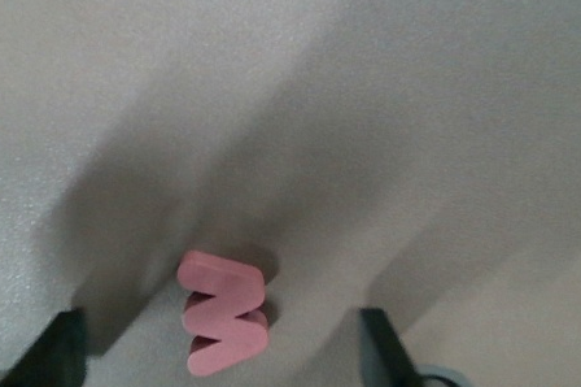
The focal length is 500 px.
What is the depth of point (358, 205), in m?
0.147
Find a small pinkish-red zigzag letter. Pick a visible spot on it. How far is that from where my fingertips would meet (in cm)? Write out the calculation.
Where the fingertips would meet: pixel (222, 320), depth ≈ 16.4 cm
Small pinkish-red zigzag letter: pixel (225, 322), depth ≈ 14.6 cm
Ahead = object depth − fingertip depth = 14.6 − 16.4 = -1.8 cm
Right of the fingertips ≈ 0.2 cm
Down from the fingertips ≈ -0.6 cm
Straight-line distance = √(ahead² + right² + down²) = √((-1.8)² + 0.2² + (-0.6)²) = 1.9 cm
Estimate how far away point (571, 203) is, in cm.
14.7
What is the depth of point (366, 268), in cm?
15.0
